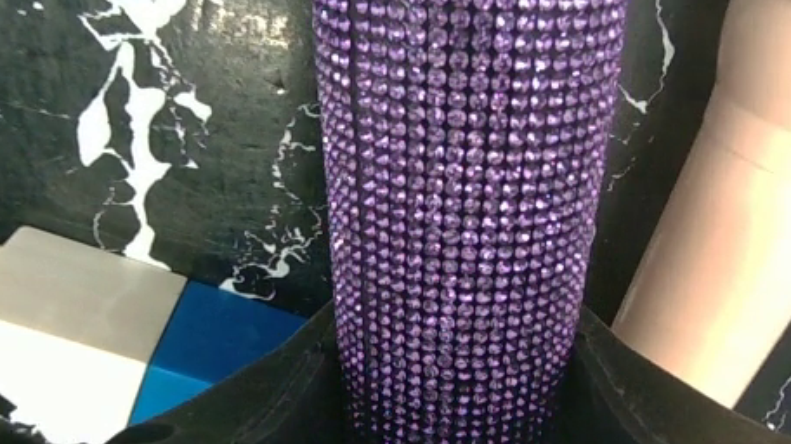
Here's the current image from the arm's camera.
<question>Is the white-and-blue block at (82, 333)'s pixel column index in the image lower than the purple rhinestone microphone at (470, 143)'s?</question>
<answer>yes</answer>
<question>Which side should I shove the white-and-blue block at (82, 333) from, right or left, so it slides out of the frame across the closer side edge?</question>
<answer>right</answer>
